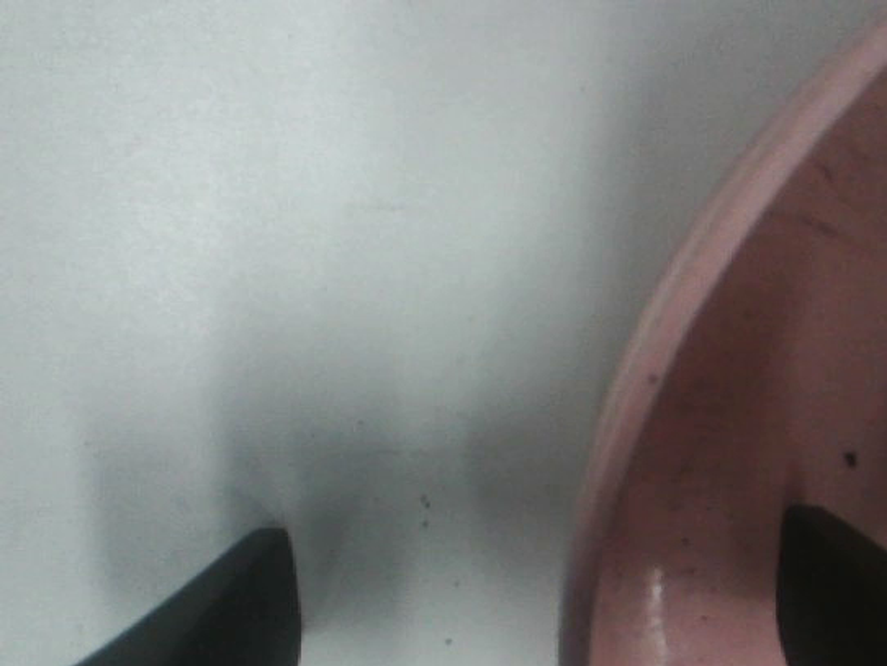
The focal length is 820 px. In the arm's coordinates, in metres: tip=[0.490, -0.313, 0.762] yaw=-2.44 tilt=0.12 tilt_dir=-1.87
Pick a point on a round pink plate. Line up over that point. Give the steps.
Round pink plate: at (817, 328)
Spot straight below the gripper: (525, 571)
Gap right in the image ≈ 0.039 m
Gap up in the image ≈ 0.038 m
Image right, in the arm's axes = (cos(yaw), sin(yaw)) = (cos(-2.44), sin(-2.44)) = (-0.764, -0.645)
Image up, in the arm's axes = (-sin(yaw), cos(yaw)) = (0.645, -0.764)
Move = gap right · image right + gap up · image up = 0.039 · (-0.764, -0.645) + 0.038 · (0.645, -0.764) = (-0.005, -0.054) m
New position = tip + move = (0.490, -0.313) + (-0.005, -0.054) = (0.485, -0.367) m
Length of the move = √((-0.005)² + (-0.054)²) = 0.054 m
Lined up before moving (within 0.02 m)? 0.054 ≥ 0.02, so no
